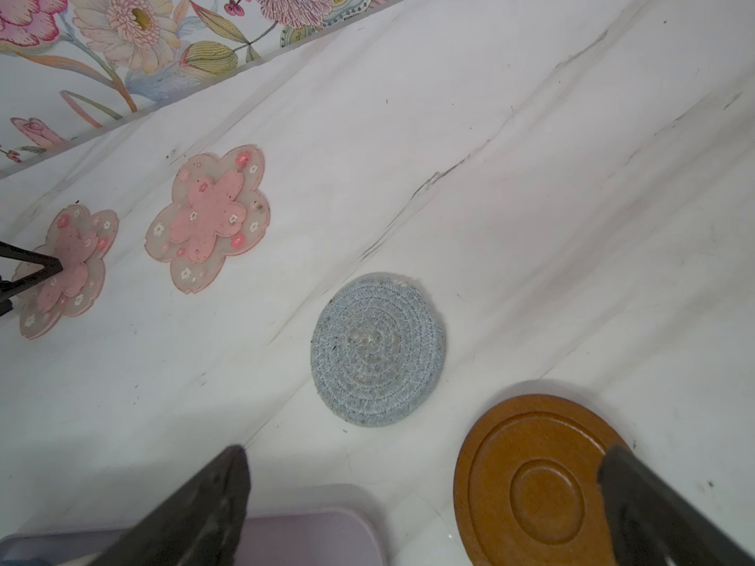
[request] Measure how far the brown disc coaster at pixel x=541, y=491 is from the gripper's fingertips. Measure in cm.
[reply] It measures 15.6 centimeters.
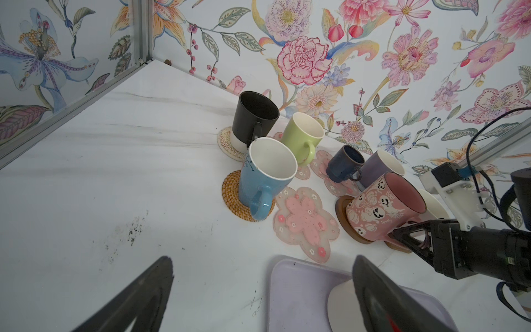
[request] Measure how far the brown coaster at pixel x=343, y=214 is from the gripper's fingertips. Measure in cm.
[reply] It measures 38.2 centimeters.
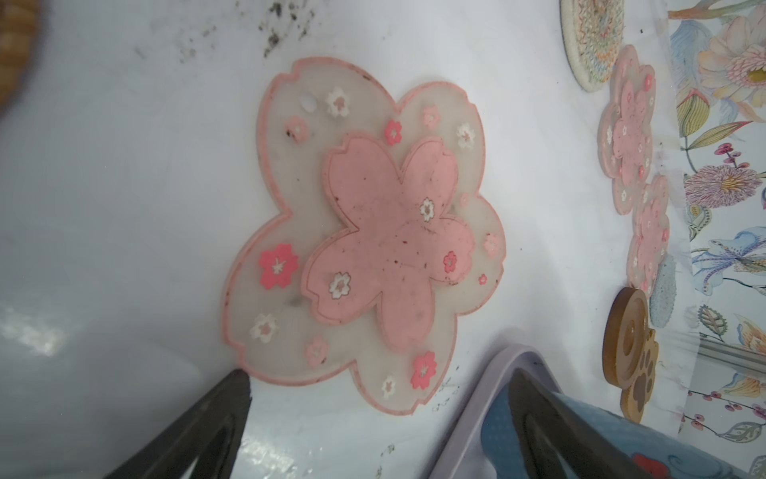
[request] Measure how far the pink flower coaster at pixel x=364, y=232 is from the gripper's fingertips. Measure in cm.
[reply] It measures 5.8 centimeters.
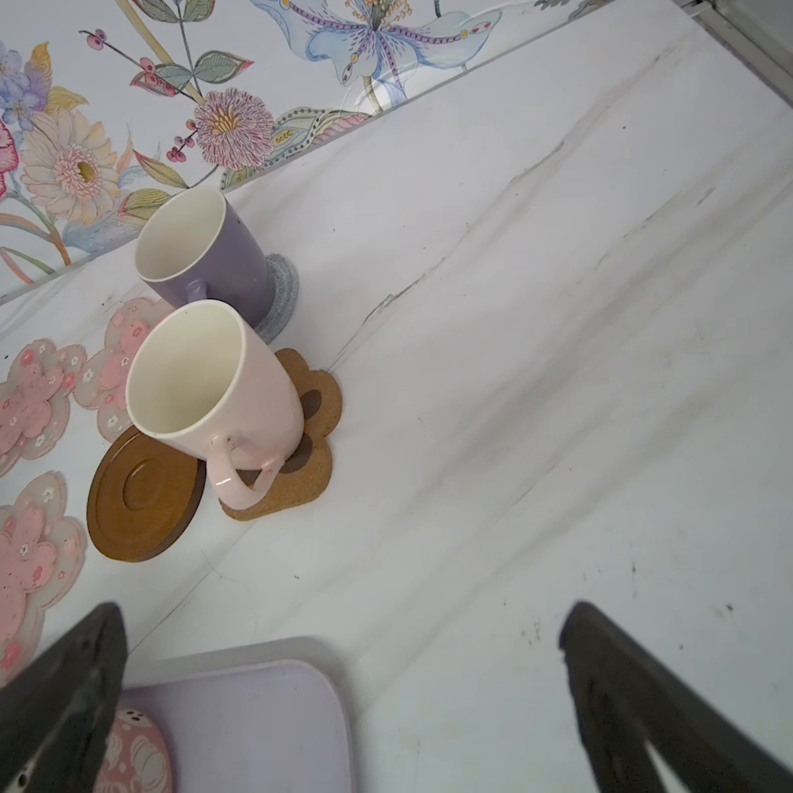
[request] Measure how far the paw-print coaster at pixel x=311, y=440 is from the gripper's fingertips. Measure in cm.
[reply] It measures 22.4 centimeters.
